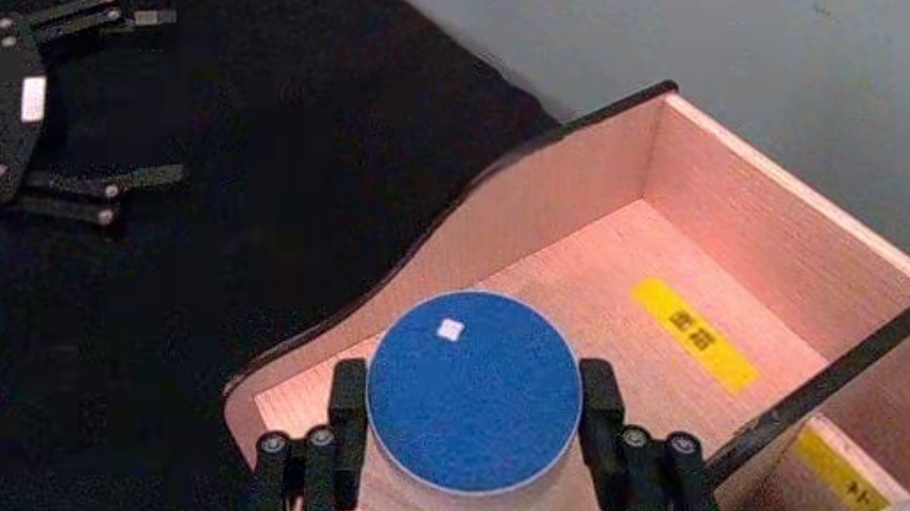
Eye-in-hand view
The distance from the camera to the round blue lid is 15.1 centimeters.
From the image, the width of the round blue lid is estimated at 4.6 centimeters.
